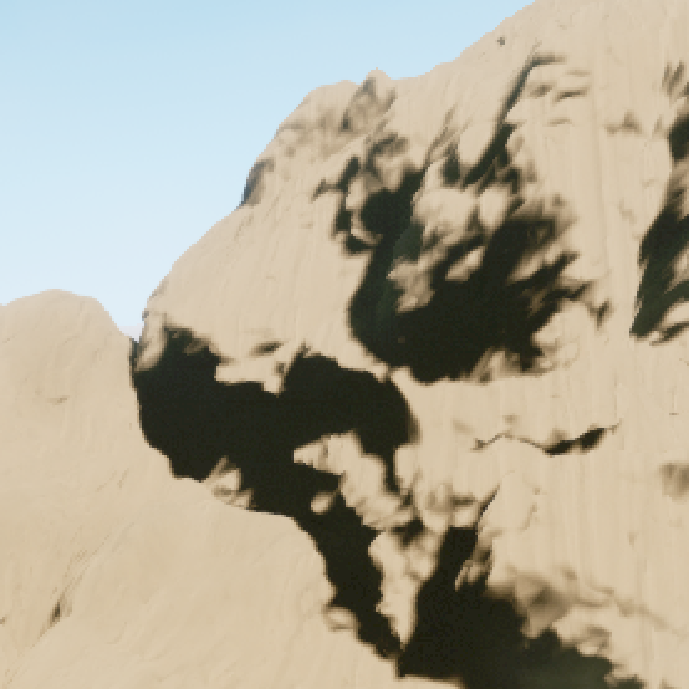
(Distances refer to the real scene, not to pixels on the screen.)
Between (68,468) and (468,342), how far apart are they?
2786 centimetres

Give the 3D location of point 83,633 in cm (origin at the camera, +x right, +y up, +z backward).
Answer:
(-1323, -1459, -3882)

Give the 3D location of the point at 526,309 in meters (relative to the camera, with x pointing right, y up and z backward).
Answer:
(9.17, 1.70, -41.64)

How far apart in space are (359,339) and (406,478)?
910 centimetres

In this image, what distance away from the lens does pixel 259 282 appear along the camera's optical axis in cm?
5418

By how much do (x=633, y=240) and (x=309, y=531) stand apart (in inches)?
970

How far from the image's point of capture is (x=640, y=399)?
142ft

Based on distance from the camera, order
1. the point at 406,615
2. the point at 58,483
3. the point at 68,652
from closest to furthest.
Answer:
the point at 68,652, the point at 406,615, the point at 58,483

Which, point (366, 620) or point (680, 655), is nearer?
point (680, 655)

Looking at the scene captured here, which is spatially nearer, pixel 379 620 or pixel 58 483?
pixel 379 620

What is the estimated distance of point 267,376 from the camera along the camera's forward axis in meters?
51.6

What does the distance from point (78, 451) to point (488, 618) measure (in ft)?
98.0

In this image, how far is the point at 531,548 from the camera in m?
36.9

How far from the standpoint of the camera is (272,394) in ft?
170

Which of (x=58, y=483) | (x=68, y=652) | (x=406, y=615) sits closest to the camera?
(x=68, y=652)

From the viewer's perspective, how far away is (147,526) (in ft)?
145

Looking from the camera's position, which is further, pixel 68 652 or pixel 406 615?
pixel 406 615

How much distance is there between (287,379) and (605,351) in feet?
63.5

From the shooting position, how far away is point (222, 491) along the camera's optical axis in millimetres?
53691

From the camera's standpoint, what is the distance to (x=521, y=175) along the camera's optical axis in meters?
40.2

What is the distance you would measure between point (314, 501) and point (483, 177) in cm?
2089

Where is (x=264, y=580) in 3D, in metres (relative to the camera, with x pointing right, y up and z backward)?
(-4.57, -13.31, -43.98)

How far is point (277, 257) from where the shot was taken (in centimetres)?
5463
